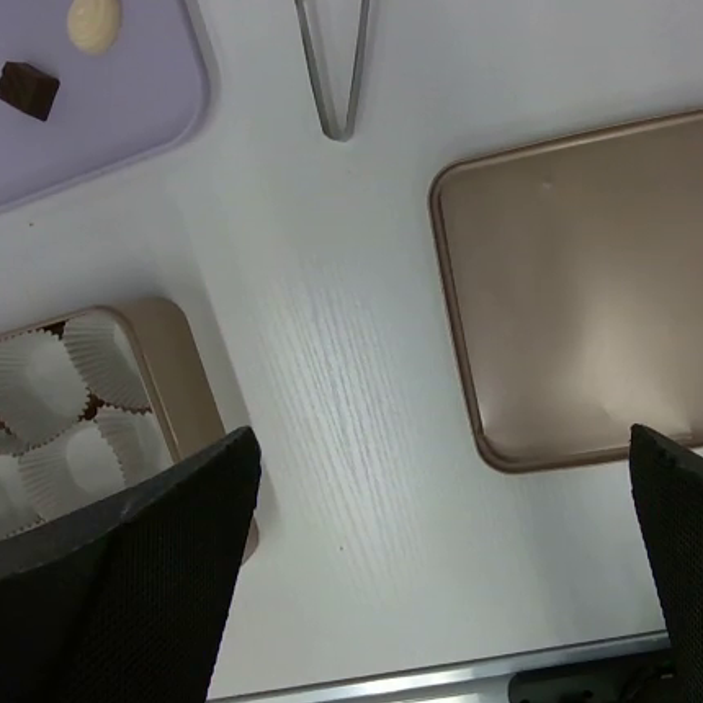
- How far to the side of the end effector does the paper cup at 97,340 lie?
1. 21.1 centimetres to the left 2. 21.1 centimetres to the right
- 1
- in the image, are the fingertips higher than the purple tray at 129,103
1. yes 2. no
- 2
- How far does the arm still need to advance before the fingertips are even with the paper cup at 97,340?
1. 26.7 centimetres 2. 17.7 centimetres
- 2
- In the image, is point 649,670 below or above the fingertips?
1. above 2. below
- 2
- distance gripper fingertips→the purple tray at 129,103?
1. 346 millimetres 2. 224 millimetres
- 1
